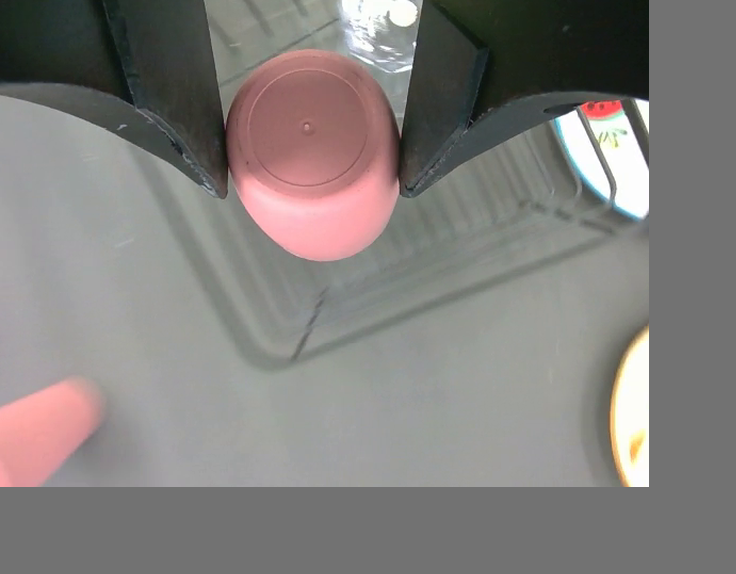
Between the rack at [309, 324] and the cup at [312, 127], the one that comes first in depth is the cup.
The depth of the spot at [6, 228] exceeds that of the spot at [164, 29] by 32 cm.
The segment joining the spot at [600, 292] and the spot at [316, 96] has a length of 31 cm.
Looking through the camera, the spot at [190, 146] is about 10 cm away.
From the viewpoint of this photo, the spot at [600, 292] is 33 cm away.
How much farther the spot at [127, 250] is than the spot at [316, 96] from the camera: 26 cm.
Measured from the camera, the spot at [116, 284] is 39 cm away.
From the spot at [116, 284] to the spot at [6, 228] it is 13 cm.
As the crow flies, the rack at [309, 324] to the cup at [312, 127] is 26 cm.
